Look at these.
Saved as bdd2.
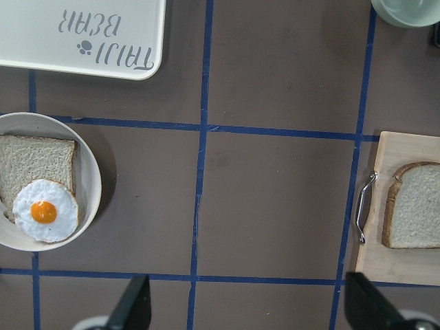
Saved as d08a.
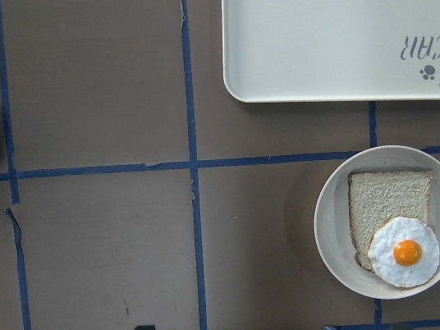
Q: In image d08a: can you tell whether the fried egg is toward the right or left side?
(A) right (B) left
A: A
